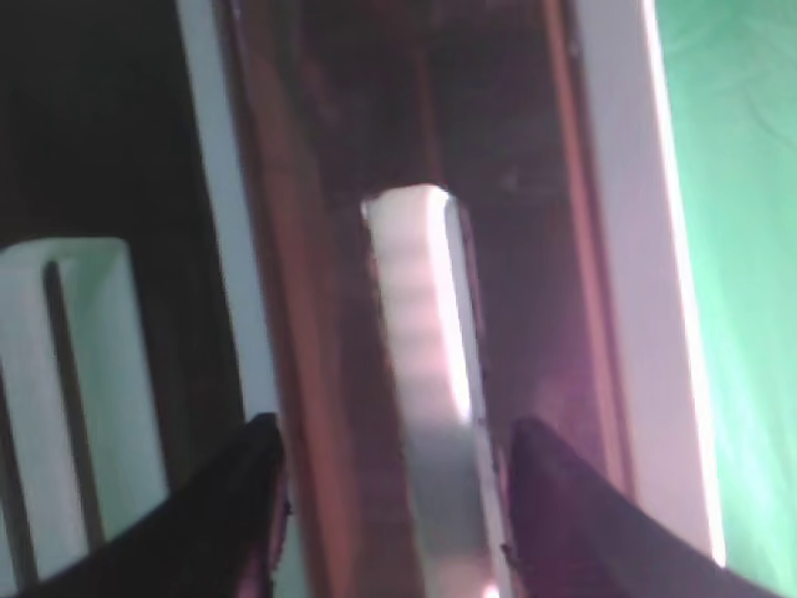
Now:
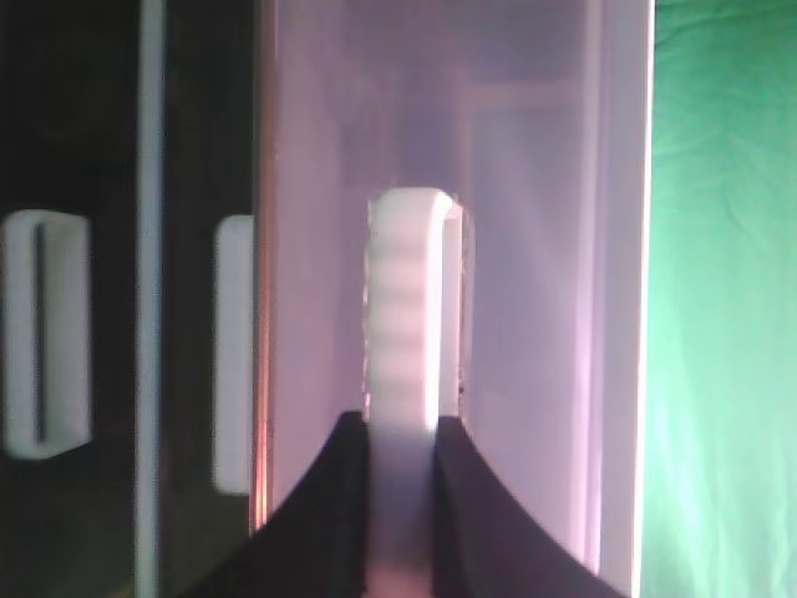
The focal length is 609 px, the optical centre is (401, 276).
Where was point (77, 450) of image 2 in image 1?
out of view
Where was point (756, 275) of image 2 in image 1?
out of view
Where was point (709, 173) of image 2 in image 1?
[726, 73]
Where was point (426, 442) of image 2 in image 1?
moved
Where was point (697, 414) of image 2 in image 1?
[752, 372]
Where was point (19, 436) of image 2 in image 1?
out of view
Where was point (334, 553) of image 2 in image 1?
on the gripper
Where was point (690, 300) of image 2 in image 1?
[724, 236]
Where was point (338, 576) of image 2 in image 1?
on the gripper
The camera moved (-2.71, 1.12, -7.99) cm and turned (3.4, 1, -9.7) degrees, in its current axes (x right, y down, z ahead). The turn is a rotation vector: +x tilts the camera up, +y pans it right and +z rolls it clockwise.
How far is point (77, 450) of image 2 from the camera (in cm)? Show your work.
Match in image 1: out of view, so can't triangulate
Estimated depth ≈ 25.5 cm
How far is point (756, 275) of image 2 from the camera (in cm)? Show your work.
Match in image 1: out of view, so can't triangulate
Estimated depth ≈ 41.2 cm
